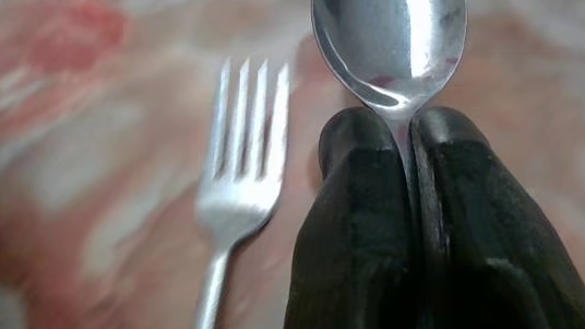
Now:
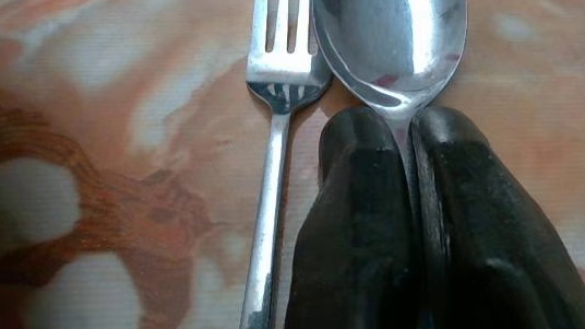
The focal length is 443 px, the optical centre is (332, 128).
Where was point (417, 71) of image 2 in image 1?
moved
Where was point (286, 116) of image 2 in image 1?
[227, 248]
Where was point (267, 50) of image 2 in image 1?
[217, 178]
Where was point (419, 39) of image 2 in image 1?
moved
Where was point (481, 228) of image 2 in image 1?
on the gripper
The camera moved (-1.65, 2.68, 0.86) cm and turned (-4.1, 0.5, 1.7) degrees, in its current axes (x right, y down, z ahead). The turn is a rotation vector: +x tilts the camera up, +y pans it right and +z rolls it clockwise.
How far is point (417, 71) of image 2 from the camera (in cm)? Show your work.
In image 1: it moved, so can't triangulate
Depth by eye ≈ 11.8 cm
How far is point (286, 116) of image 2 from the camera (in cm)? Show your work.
In image 1: (227, 248)
Lens distortion: small
Corrected for the turn = (227, 248) rotated by (4.1, -0.5, -1.7) degrees = (228, 218)
Parallax in y = 218 - 116 = 102 px
Pixels from centre = 218 - 128 = 90 px
Depth = (focal length · move down - pixels from centre · move ahead) / parallax = (443 · 2.68 - 90 · 0.86) / 102 = (1187.24 - 77.4) / 102 = 1109.84 / 102 = 10.9 cm
